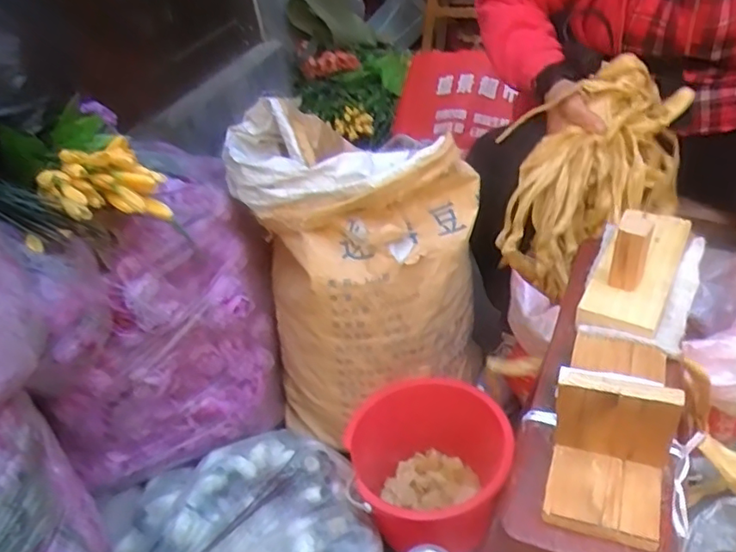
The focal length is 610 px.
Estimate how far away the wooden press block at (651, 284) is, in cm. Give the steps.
Edge pixels: (653, 214), (613, 329)
Real span ≈ 12.2 cm
Span in the image = √((653 - 613)² + (329 - 214)²) = 122 px
Distance = focal length · real span / span in the image = 610 · 12.2 / 122 = 61.0 cm
